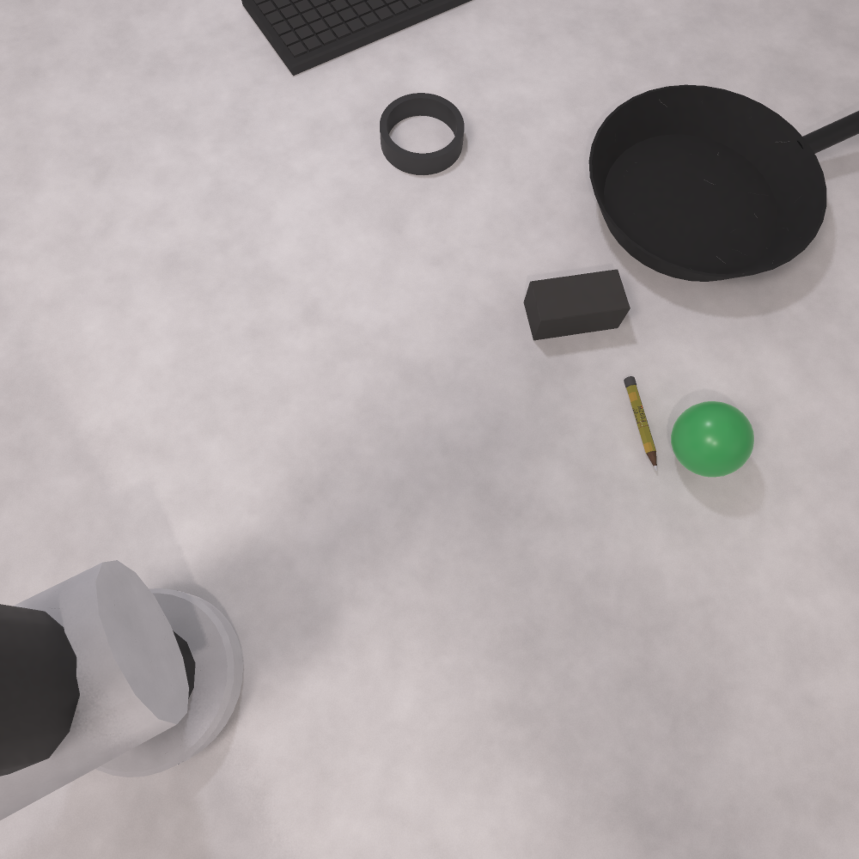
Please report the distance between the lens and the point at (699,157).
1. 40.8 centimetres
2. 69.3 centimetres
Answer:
2. 69.3 centimetres
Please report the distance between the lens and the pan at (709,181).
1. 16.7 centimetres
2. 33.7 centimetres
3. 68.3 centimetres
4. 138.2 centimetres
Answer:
3. 68.3 centimetres
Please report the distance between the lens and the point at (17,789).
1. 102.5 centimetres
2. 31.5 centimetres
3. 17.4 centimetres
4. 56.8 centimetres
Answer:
2. 31.5 centimetres
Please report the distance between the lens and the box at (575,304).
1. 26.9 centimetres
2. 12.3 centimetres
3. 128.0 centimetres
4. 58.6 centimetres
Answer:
4. 58.6 centimetres
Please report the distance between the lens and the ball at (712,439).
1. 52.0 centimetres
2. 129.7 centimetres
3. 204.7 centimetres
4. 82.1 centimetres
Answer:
1. 52.0 centimetres
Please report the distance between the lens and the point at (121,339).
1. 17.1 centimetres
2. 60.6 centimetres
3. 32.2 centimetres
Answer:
2. 60.6 centimetres
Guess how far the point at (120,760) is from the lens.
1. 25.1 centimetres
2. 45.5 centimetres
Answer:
2. 45.5 centimetres
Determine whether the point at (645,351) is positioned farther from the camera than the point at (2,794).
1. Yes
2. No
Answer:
1. Yes
